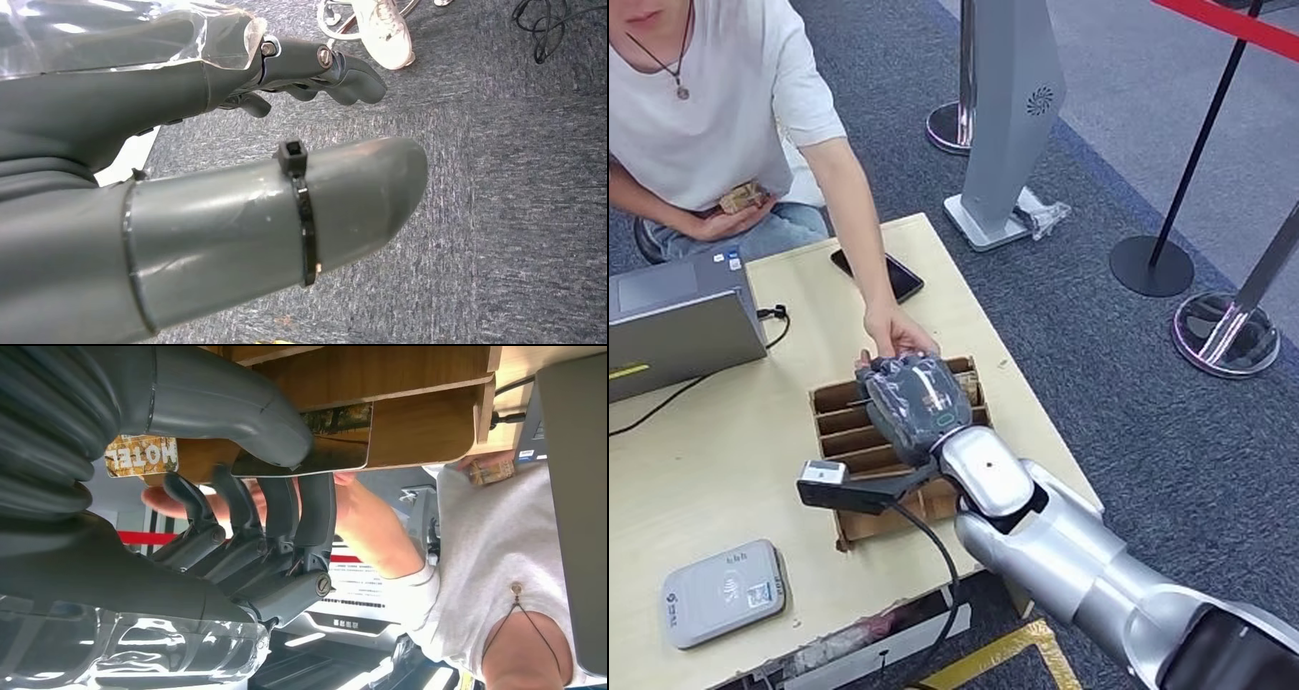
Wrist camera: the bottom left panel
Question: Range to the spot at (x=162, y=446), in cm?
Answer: 15.7

